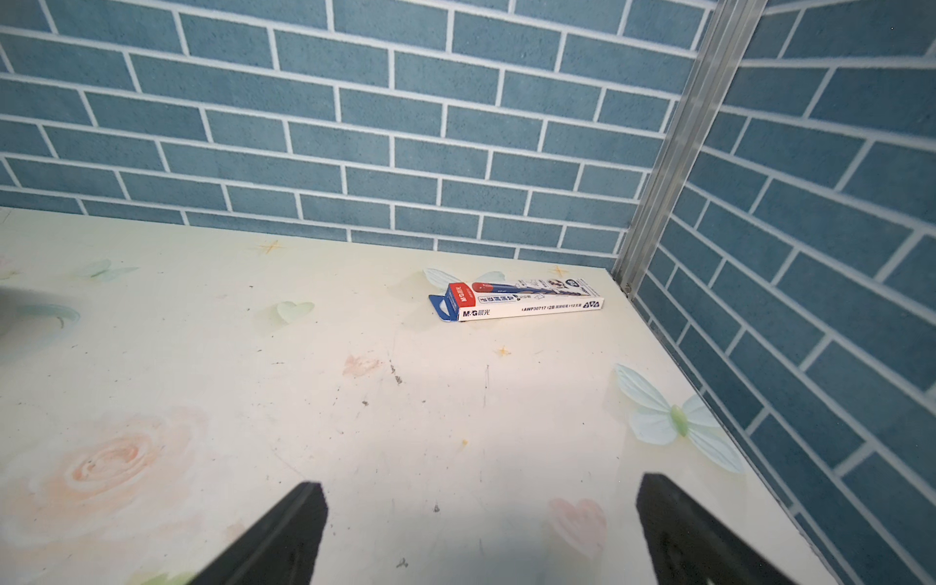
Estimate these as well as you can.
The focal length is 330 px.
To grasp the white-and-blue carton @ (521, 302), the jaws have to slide right.
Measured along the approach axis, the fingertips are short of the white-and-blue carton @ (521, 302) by 267 mm.
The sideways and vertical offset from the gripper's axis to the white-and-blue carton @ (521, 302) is 56 mm to the right and 78 mm down.
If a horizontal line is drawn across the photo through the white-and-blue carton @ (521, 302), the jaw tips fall below it.
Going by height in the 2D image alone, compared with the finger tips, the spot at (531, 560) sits lower.
